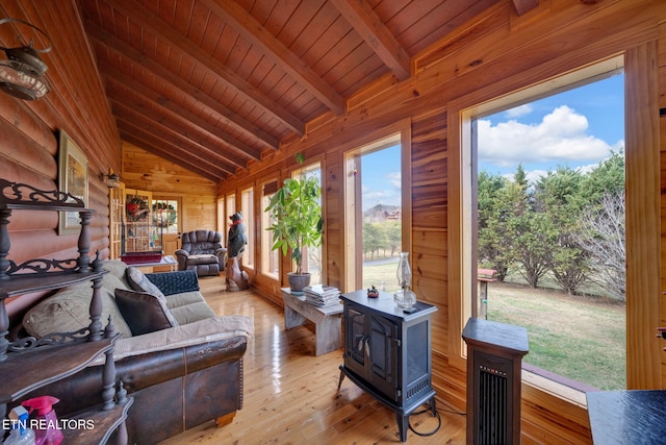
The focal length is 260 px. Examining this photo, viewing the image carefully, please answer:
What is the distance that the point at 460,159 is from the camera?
71.2 inches

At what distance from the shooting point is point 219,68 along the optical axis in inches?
108

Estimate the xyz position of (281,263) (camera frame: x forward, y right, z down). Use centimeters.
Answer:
(418, -83, 65)

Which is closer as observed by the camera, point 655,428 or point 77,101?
point 655,428

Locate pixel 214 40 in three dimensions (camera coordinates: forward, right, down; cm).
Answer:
(250, -114, -176)

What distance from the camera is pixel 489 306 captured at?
182cm

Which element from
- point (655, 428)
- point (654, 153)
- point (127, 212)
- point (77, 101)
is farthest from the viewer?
point (127, 212)

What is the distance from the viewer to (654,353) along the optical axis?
45.0 inches

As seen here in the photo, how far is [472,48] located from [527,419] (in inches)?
91.4

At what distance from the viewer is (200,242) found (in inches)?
273

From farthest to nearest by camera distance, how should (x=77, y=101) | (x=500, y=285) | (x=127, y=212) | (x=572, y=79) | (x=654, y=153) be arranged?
(x=127, y=212) → (x=77, y=101) → (x=500, y=285) → (x=572, y=79) → (x=654, y=153)

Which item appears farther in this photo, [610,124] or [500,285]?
[500,285]

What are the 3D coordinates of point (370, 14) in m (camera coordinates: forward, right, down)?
(1.77, 0.26, -1.42)

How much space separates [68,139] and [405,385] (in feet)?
10.0

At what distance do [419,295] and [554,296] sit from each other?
0.84m

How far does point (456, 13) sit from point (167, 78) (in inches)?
127

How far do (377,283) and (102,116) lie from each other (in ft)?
15.0

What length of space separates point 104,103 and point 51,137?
3.04 metres

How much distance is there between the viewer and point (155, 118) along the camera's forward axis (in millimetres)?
4617

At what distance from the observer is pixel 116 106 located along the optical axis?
4.87 metres

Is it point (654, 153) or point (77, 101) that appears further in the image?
point (77, 101)

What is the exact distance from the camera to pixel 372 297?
80.1 inches

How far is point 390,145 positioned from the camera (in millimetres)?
2557
